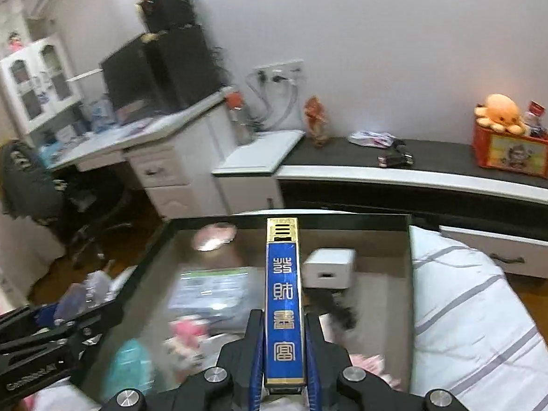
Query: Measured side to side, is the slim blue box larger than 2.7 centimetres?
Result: Nope
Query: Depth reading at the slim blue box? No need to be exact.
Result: 11 centimetres
